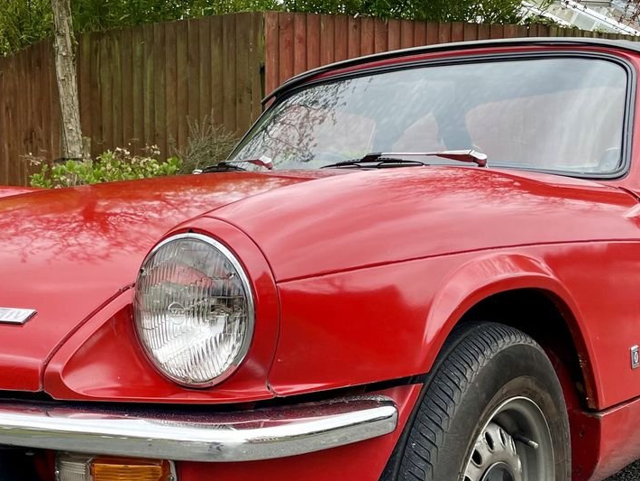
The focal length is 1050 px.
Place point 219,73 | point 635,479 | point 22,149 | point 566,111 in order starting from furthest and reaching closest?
1. point 22,149
2. point 219,73
3. point 635,479
4. point 566,111

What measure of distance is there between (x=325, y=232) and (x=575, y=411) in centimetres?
95

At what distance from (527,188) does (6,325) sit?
1.20 metres

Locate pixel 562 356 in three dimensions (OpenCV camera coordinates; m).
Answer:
(0.55, 0.27, 2.45)

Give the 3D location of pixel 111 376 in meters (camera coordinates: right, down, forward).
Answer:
(-0.34, 0.22, 1.70)

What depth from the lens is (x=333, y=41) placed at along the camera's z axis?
8.06m

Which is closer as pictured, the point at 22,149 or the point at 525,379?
the point at 525,379

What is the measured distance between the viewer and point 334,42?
8.06m

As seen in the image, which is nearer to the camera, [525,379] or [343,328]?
[343,328]

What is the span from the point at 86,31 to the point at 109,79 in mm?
767

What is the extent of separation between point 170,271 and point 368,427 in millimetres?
422

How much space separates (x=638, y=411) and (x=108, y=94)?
7155mm

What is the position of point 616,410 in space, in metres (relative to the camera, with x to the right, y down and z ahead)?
(0.69, 0.40, 2.52)

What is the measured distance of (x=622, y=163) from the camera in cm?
293

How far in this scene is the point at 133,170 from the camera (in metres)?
7.39

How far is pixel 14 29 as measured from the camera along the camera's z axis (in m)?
11.2

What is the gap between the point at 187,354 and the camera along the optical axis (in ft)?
5.56

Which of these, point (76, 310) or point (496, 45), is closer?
point (76, 310)

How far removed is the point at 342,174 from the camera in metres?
2.24

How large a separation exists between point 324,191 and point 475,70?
132cm

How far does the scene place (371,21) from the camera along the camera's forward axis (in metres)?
8.27

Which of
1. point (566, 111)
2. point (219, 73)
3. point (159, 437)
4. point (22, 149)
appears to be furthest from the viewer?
point (22, 149)

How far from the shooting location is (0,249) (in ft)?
7.02
